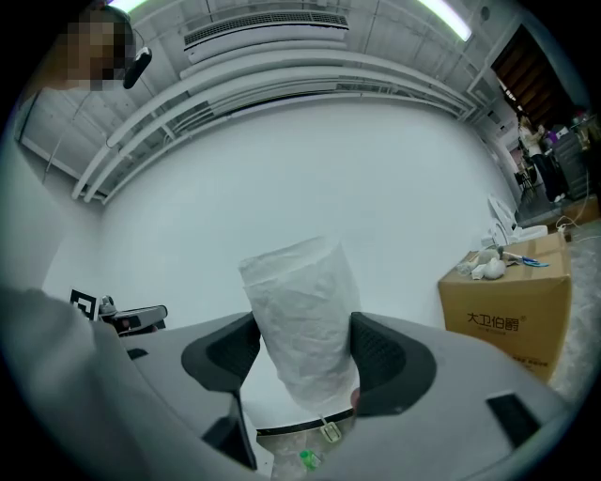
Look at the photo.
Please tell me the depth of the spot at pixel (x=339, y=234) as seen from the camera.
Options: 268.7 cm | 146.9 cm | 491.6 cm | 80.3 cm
80.3 cm
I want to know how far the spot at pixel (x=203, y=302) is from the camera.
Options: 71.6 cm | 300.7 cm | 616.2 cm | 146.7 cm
71.6 cm
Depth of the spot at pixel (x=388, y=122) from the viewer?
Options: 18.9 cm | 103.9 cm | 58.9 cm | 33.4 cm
103.9 cm
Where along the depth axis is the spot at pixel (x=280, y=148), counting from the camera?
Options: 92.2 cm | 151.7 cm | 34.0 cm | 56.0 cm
92.2 cm
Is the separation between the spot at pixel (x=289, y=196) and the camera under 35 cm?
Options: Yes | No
No
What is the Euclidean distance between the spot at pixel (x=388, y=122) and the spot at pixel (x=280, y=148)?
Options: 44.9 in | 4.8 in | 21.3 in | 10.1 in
44.9 in
